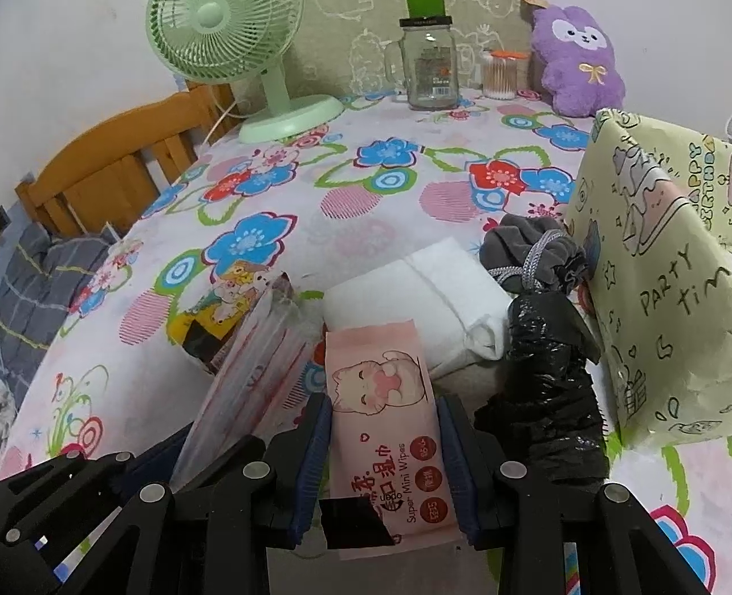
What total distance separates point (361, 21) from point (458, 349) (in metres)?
0.584

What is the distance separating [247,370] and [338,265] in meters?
0.111

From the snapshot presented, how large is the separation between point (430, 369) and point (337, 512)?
2.98 inches

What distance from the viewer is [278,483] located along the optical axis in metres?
0.074

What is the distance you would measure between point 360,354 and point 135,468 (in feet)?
0.339

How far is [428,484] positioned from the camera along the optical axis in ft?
0.326

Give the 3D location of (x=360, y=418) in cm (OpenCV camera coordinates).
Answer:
(-0.2, 4.2, 11.8)

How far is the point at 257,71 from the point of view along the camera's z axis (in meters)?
0.381

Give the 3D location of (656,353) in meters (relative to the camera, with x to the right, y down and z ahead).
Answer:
(0.107, 0.019, 0.096)

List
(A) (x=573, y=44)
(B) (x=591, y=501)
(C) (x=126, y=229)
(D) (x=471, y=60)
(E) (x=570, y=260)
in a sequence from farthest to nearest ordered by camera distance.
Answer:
(C) (x=126, y=229)
(D) (x=471, y=60)
(A) (x=573, y=44)
(E) (x=570, y=260)
(B) (x=591, y=501)

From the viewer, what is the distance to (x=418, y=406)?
118mm

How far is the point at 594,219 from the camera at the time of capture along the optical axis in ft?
0.521

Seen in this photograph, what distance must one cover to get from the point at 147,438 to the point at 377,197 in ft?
0.821

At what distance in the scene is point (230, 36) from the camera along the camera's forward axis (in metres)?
0.313

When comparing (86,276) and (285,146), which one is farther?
(86,276)

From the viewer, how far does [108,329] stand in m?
0.246

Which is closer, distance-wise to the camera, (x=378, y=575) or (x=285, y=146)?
(x=378, y=575)

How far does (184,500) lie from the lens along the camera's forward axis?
0.067 metres

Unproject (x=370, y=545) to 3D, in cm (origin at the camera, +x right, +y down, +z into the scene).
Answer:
(0.1, 7.7, 9.0)

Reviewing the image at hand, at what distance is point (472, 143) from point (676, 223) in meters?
0.297

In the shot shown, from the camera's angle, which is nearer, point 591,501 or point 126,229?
point 591,501

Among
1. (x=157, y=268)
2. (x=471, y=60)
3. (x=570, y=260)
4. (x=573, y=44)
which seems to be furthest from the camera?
(x=471, y=60)

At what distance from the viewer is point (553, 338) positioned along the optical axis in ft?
0.398
